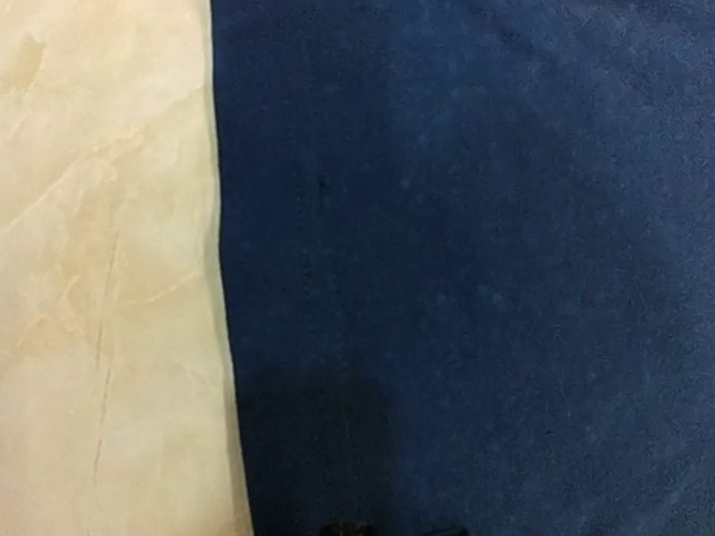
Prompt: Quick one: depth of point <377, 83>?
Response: 4.9 inches

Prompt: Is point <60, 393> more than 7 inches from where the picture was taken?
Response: nope

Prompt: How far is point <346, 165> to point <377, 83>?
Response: 0.9 inches

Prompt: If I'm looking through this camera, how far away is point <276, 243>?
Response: 4.7 inches

